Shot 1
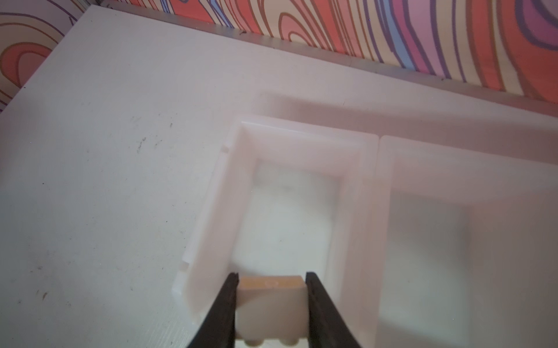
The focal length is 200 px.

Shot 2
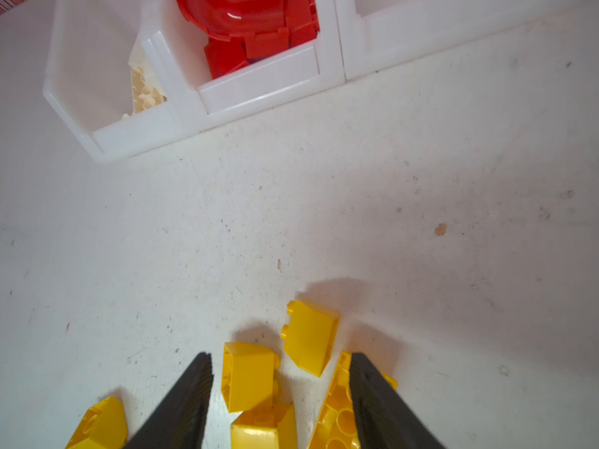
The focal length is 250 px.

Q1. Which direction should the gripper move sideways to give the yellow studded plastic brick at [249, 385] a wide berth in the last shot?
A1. right

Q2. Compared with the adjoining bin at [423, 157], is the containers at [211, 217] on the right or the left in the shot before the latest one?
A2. left

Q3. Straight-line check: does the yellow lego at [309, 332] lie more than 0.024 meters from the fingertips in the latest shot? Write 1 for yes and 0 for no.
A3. 1

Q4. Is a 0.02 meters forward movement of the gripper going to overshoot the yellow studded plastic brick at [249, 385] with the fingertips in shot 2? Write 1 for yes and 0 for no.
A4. 0

